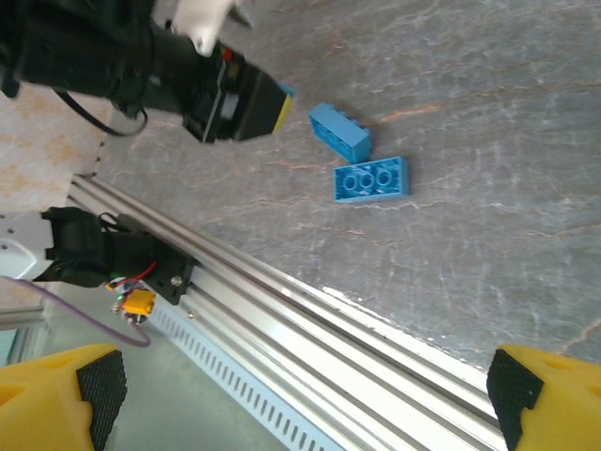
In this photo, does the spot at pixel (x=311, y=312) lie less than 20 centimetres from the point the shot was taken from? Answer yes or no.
no
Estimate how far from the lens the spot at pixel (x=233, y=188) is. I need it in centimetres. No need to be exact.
45 centimetres
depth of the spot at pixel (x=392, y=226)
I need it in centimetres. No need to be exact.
33 centimetres
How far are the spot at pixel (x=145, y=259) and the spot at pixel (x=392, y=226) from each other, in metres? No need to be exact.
0.34 metres
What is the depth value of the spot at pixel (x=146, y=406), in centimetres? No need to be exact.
51 centimetres
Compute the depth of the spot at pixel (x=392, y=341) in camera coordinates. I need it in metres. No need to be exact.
0.32 metres
